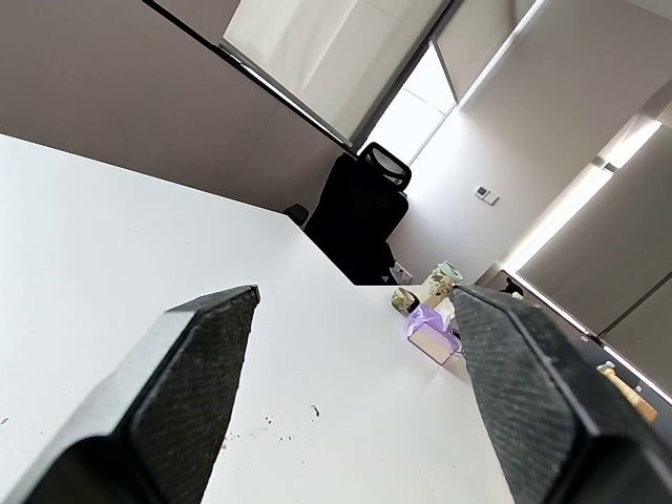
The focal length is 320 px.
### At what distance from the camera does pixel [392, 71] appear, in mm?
1773

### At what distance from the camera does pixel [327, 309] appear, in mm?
551

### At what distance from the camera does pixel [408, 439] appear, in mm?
413

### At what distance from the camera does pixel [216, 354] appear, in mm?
74

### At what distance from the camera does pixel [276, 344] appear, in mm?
393

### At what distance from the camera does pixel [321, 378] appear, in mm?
397

